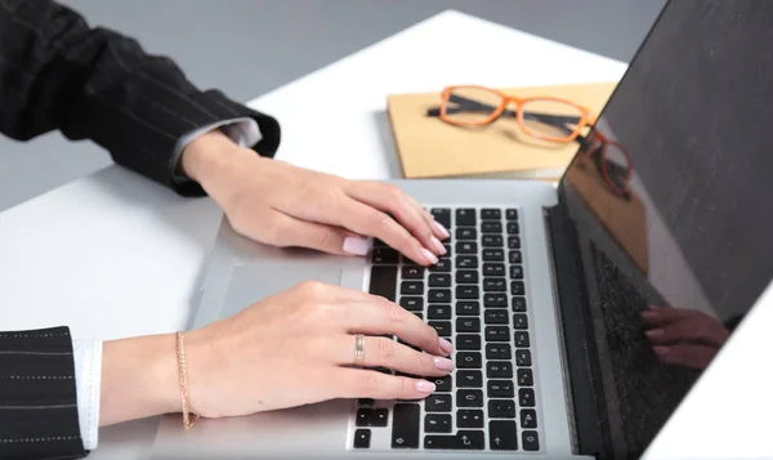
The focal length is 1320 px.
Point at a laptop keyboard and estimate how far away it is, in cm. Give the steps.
Pixel: (474, 334)
Edges: (454, 447), (474, 210)
Apparent size = √((474 − 454)² + (447 − 210)²) = 238 px
Physical size ≈ 15.2 cm
Depth = focal length × physical size ÷ apparent size = 1320 × 15.2 ÷ 238 = 84.3 cm
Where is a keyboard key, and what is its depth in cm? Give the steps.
Pixel: (456, 441)
Edges: (424, 442), (483, 440)
Apparent size = √((483 − 424)² + (442 − 440)²) = 59 px
Physical size ≈ 3.5 cm
Depth = focal length × physical size ÷ apparent size = 1320 × 3.5 ÷ 59 = 78.3 cm
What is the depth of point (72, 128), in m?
1.053
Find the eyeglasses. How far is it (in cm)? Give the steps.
Pixel: (524, 112)
Edges: (430, 108), (593, 123)
Apparent size = √((593 − 430)² + (123 − 108)²) = 164 px
Physical size ≈ 13.1 cm
Depth = focal length × physical size ÷ apparent size = 1320 × 13.1 ÷ 164 = 105.4 cm
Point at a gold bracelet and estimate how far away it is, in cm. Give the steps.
Pixel: (184, 383)
Edges: (178, 331), (190, 428)
Apparent size = √((190 − 178)² + (428 − 331)²) = 98 px
Physical size ≈ 5.8 cm
Depth = focal length × physical size ÷ apparent size = 1320 × 5.8 ÷ 98 = 78.1 cm
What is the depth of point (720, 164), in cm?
75.0
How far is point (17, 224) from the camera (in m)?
0.959
